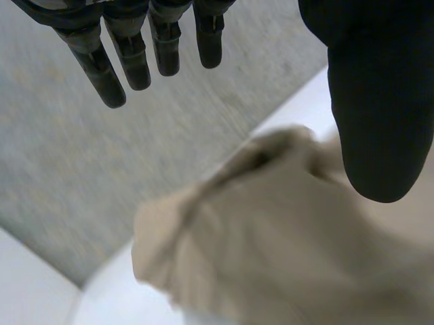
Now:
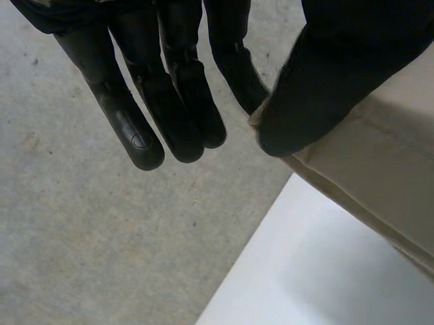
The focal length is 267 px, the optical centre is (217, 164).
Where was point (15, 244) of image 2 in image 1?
[27, 144]
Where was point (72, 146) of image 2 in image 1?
[83, 82]
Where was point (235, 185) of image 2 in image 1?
[197, 143]
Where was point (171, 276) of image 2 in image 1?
[137, 193]
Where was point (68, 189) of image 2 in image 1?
[75, 114]
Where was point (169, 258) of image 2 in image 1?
[139, 181]
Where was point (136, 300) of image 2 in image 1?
[109, 203]
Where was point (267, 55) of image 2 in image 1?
[245, 54]
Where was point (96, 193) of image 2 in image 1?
[95, 122]
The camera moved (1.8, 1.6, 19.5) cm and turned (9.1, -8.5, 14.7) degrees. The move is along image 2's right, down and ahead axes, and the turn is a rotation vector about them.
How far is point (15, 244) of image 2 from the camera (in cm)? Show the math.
In image 1: (27, 144)
Lens distortion: small
With the camera's turn undone = (27, 144) rotated by (-9.1, 8.5, -14.7) degrees = (85, 227)
Parallax in x = 85 - 15 = 70 px
Pixels from centre = 85 - 217 = -132 px
Depth = (focal length * move right - pixels from centre * move ahead) / parallax = (267 * 1.8 - (-132) * 19.5) / 70 = (480.6 - (-2574)) / 70 = 3054.6 / 70 = 43.6 cm
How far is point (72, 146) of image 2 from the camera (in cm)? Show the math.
In image 1: (83, 82)
Lens distortion: small
With the camera's turn undone = (83, 82) rotated by (-9.1, 8.5, -14.7) degrees = (122, 158)
Parallax in x = 122 - 72 = 50 px
Pixels from centre = 122 - 217 = -95 px
Depth = (focal length * move right - pixels from centre * move ahead) / parallax = (267 * 1.8 - (-95) * 19.5) / 50 = (480.6 - (-1852.5)) / 50 = 2333.1 / 50 = 46.7 cm
